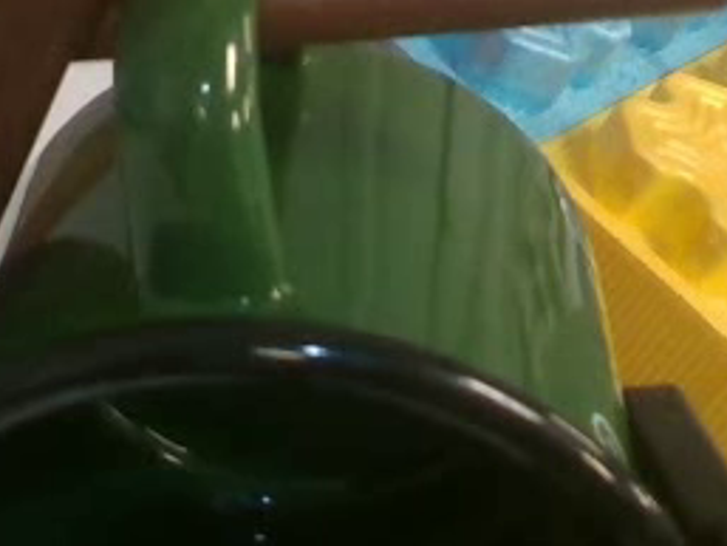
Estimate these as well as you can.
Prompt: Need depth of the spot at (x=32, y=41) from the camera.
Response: 155 mm

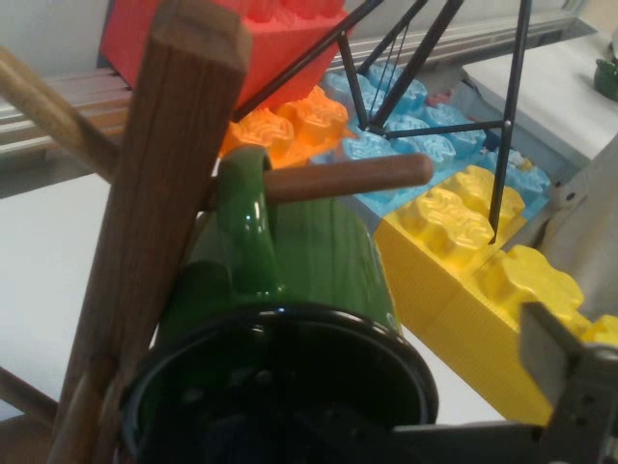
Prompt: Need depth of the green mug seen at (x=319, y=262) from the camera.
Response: 174 mm

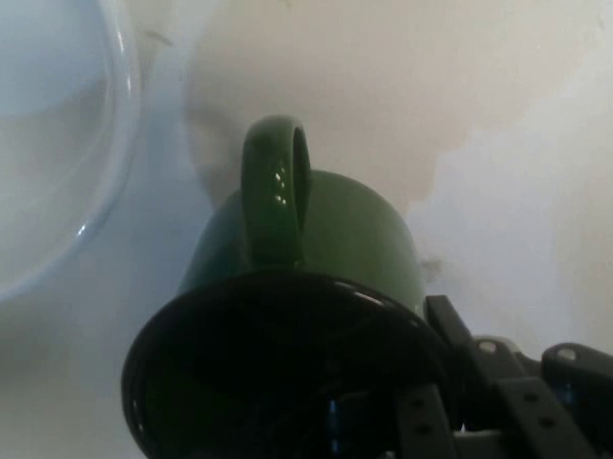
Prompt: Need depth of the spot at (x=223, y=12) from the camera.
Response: 231 mm

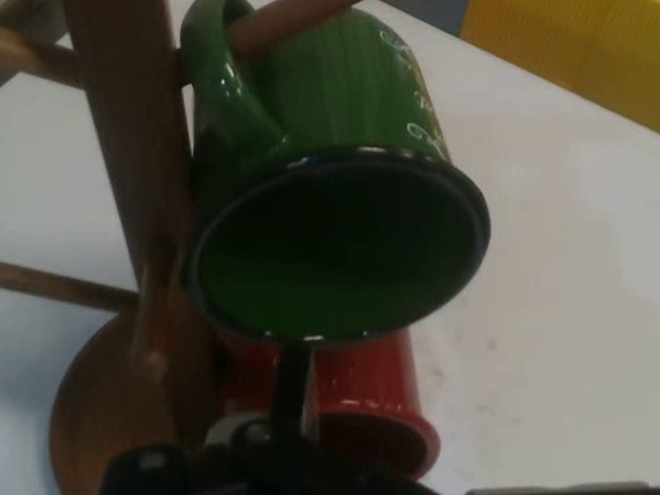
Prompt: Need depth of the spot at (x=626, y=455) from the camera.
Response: 446 mm

